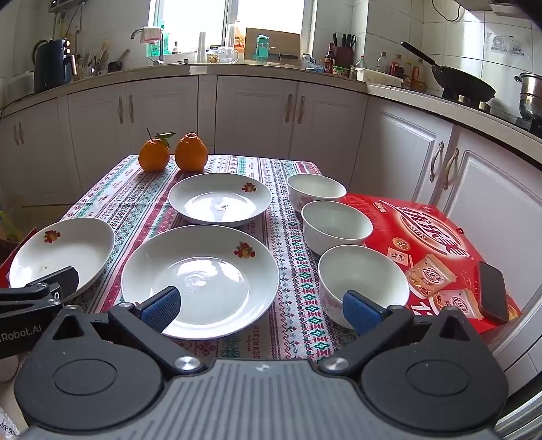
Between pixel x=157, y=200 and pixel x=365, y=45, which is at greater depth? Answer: For pixel x=157, y=200 versus pixel x=365, y=45, the deeper object is pixel x=365, y=45.
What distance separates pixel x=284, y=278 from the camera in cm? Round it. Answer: The depth at pixel x=284, y=278 is 33 centimetres.
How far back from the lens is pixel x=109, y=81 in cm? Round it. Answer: The distance from the camera to pixel x=109, y=81 comes out to 90 centimetres.
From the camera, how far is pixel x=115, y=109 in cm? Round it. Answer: The camera sees pixel x=115, y=109 at a depth of 101 centimetres.
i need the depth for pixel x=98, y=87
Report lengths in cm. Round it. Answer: Pixel x=98, y=87 is at a depth of 92 centimetres.
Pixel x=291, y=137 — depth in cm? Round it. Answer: The distance between the lens and pixel x=291, y=137 is 121 centimetres.
